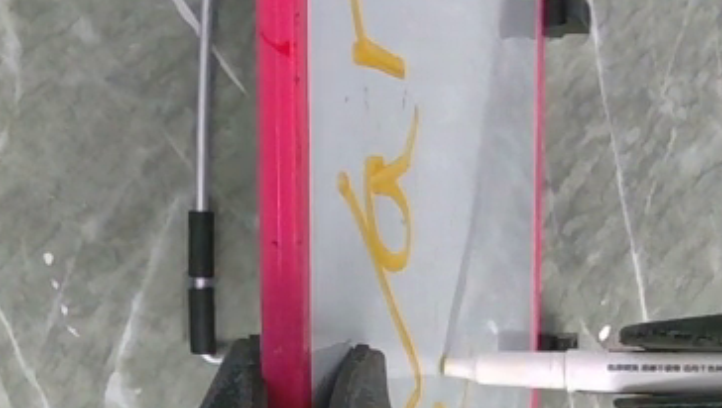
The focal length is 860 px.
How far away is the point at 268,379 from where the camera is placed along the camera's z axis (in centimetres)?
11.9

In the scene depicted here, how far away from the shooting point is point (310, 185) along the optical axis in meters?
0.125

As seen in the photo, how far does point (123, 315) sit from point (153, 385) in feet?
0.101

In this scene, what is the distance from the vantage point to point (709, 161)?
0.447 meters

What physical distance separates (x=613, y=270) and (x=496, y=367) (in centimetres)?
24.2

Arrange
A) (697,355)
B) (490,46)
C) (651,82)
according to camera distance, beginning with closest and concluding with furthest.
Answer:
(697,355)
(490,46)
(651,82)

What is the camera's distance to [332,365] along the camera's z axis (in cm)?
12.8

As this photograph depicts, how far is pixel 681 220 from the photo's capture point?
441 mm

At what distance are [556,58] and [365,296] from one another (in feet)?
0.948

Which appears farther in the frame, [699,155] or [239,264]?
[699,155]

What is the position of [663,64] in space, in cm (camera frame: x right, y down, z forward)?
(15.1, -6.9, 43.4)

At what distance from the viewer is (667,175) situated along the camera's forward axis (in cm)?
43.6

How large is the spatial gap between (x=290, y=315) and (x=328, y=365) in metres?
0.012

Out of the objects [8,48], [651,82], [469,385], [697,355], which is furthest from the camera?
[651,82]

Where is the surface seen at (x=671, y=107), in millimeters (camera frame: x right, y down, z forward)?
(156, -48, 437)

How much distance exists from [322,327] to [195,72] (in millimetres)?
236

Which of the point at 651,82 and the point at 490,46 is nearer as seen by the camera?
the point at 490,46

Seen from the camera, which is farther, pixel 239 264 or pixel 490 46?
pixel 239 264

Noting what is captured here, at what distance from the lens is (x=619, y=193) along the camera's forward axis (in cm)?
42.6

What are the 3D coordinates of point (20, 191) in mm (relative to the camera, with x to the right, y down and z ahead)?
(-127, -5, 319)

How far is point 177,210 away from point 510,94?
0.142 meters

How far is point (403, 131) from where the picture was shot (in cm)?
17.1

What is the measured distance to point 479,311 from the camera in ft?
0.757
